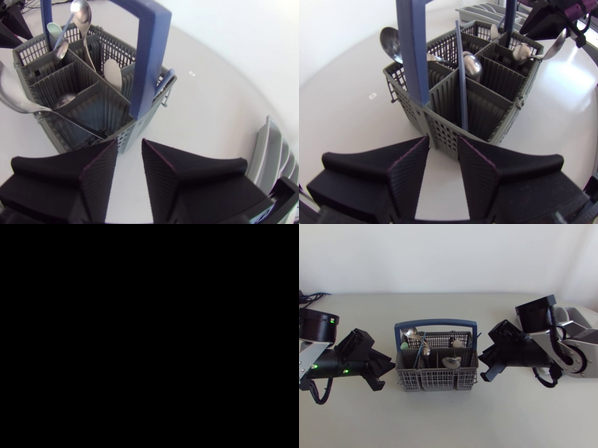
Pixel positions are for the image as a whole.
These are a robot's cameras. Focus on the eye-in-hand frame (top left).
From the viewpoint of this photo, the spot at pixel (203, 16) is 479 mm away.
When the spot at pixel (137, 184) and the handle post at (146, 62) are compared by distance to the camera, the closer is the handle post at (146, 62).
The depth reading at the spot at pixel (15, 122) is 182 mm.
